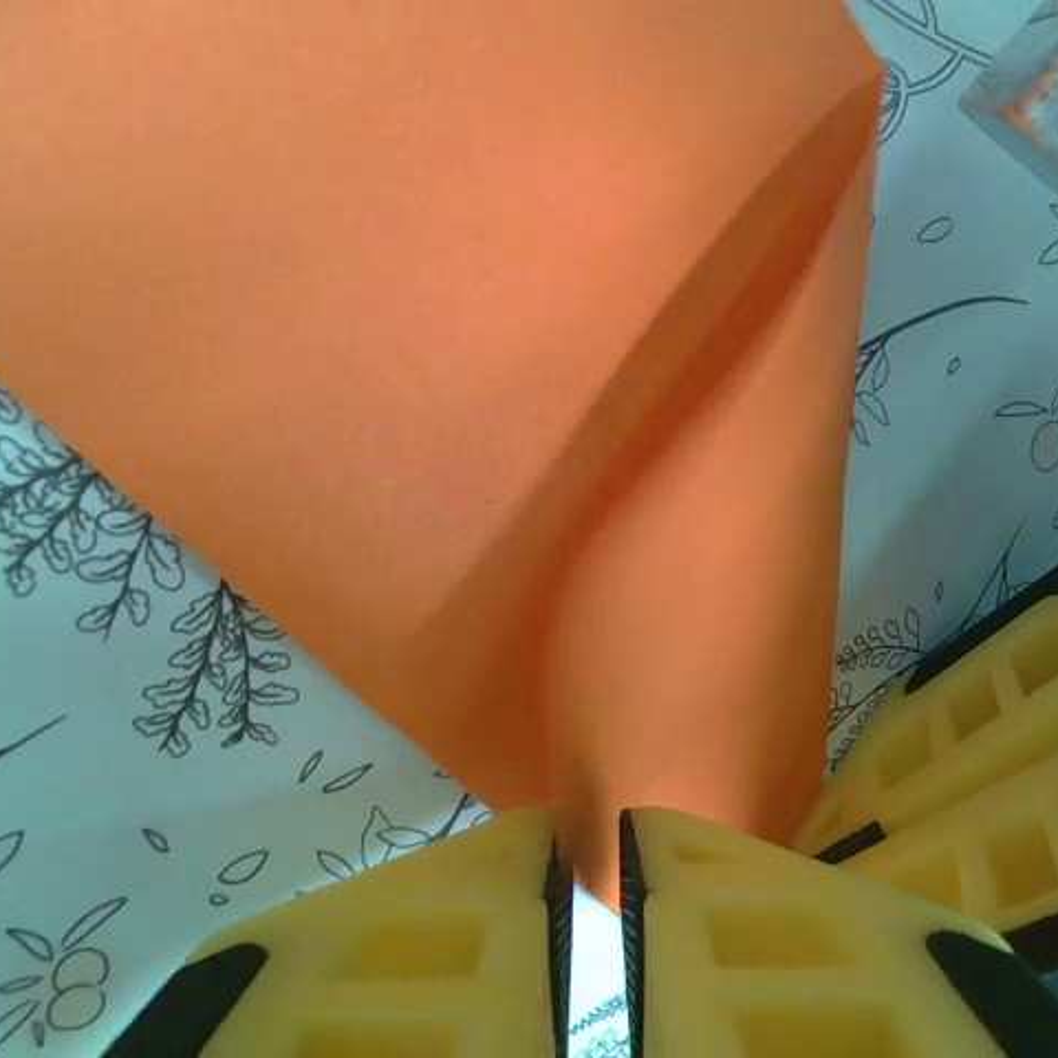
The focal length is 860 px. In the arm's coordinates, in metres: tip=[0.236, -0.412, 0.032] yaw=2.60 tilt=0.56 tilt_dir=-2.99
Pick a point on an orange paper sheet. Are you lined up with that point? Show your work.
Orange paper sheet: pixel (452, 309)
Spot straight below the gripper: (564, 813)
Gap right in the image ≈ -0.012 m
Gap up in the image ≈ 0.058 m
Image right, in the arm's axes = (cos(yaw), sin(yaw)) = (cos(2.60), sin(2.60)) = (-0.857, 0.516)
Image up, in the arm's axes = (-sin(yaw), cos(yaw)) = (-0.516, -0.857)
Move = gap right × image right + gap up × image up = -0.012 × (-0.857, 0.516) + 0.058 × (-0.516, -0.857) = (-0.020, -0.056) m
Target = tip + move = (0.236, -0.412) + (-0.020, -0.056) = (0.216, -0.468) m
Distance to move = √((-0.020)² + (-0.056)²) = 0.059 m
Lined up (within 0.02 m)? 0.059 ≥ 0.02, so no
